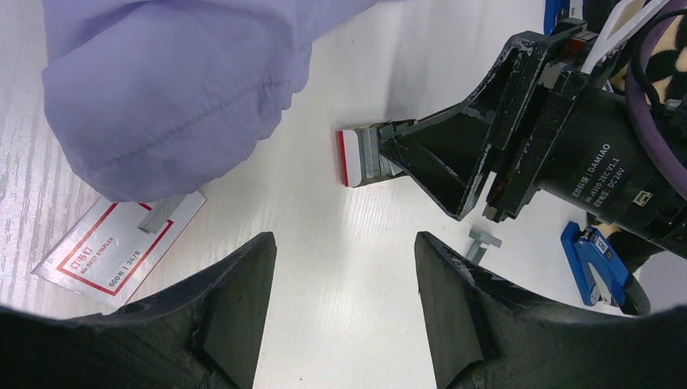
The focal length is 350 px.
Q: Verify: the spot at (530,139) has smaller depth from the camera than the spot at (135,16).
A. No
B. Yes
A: A
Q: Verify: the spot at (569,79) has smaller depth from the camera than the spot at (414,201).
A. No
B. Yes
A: B
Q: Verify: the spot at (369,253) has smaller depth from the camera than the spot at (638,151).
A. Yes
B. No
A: B
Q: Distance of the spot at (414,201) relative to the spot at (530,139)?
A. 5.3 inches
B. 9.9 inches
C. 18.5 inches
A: A
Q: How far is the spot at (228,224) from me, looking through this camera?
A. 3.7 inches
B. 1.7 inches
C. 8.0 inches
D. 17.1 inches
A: C
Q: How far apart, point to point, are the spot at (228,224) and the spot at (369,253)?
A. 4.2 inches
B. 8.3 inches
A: A
